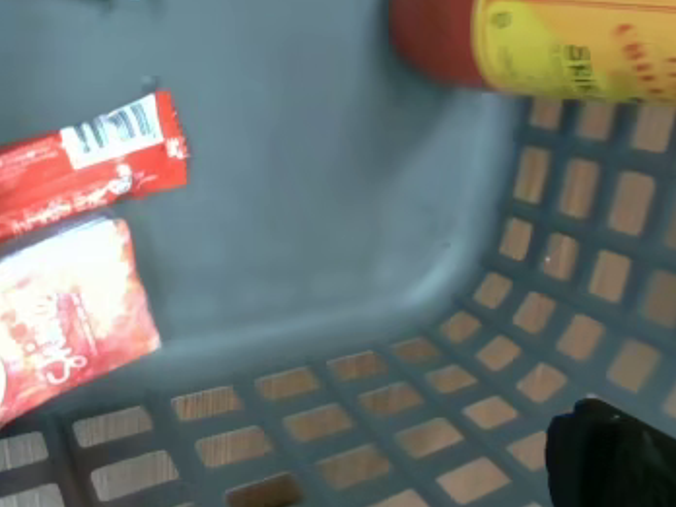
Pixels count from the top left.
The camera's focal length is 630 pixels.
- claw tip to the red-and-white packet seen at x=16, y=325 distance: 11.7 centimetres
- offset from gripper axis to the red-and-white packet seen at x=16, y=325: left 7.3 centimetres and down 4.1 centimetres
